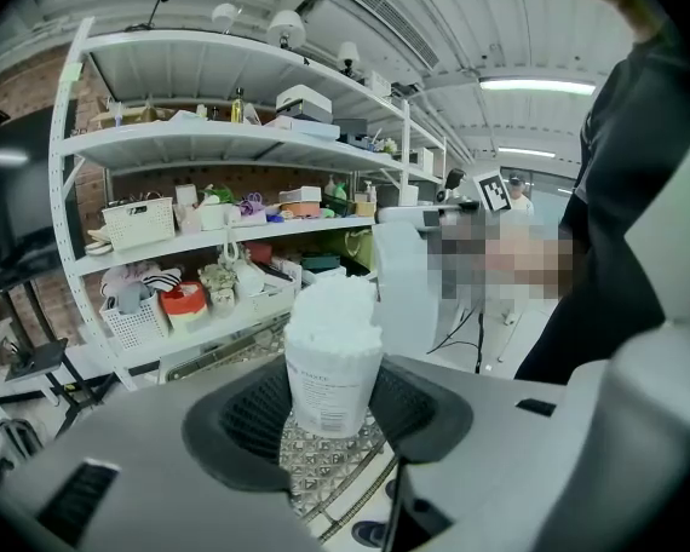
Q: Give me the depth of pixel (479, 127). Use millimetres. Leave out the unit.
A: 2651
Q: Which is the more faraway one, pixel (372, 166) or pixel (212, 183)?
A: pixel (372, 166)
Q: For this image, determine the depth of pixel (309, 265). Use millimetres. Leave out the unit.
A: 1134
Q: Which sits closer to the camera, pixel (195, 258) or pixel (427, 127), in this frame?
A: pixel (195, 258)
